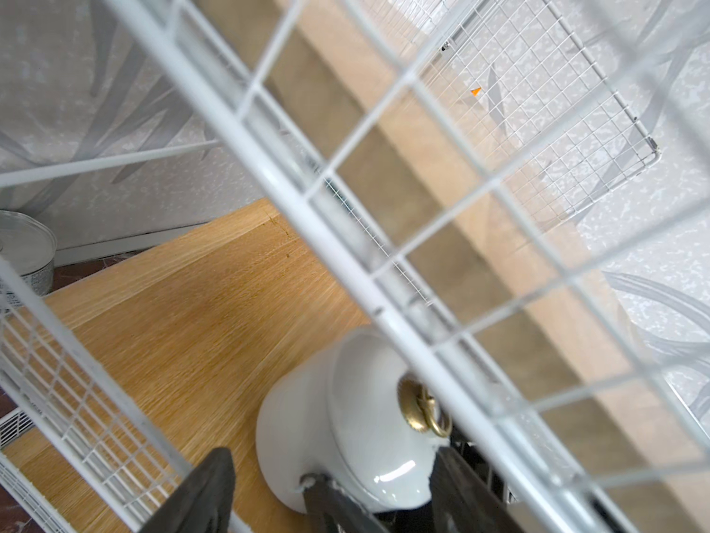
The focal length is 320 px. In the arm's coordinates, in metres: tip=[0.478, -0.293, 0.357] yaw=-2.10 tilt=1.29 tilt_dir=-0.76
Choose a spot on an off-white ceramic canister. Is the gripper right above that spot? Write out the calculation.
Off-white ceramic canister: pixel (366, 445)
Going straight down, the gripper lands at: (207, 511)
Gap right in the image ≈ 0.031 m
Gap up in the image ≈ 0.015 m
Image right, in the arm's axes = (cos(yaw), sin(yaw)) = (cos(-2.10), sin(-2.10)) = (-0.505, -0.863)
Image up, in the arm's axes = (-sin(yaw), cos(yaw)) = (0.863, -0.505)
Move = gap right * image right + gap up * image up = 0.031 * (-0.505, -0.863) + 0.015 * (0.863, -0.505) = (-0.003, -0.034) m
New position = tip + move = (0.478, -0.293) + (-0.003, -0.034) = (0.475, -0.327) m
Length of the move = sqrt((-0.003)^2 + (-0.034)^2) = 0.034 m
Lined up (within 0.02 m)? 0.034 >= 0.02, so no
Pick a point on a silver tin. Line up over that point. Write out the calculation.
Silver tin: pixel (22, 240)
Going straight down, the gripper lands at: (207, 511)
Gap right in the image ≈ -0.181 m
Gap up in the image ≈ 0.218 m
Image right, in the arm's axes = (cos(yaw), sin(yaw)) = (cos(-2.10), sin(-2.10)) = (-0.505, -0.863)
Image up, in the arm's axes = (-sin(yaw), cos(yaw)) = (0.863, -0.505)
Move = gap right * image right + gap up * image up = -0.181 * (-0.505, -0.863) + 0.218 * (0.863, -0.505) = (0.280, 0.046) m
New position = tip + move = (0.478, -0.293) + (0.280, 0.046) = (0.758, -0.247) m
Length of the move = sqrt(0.280^2 + 0.046^2) = 0.284 m
Lined up before moving (within 0.02 m)? 0.284 >= 0.02, so no
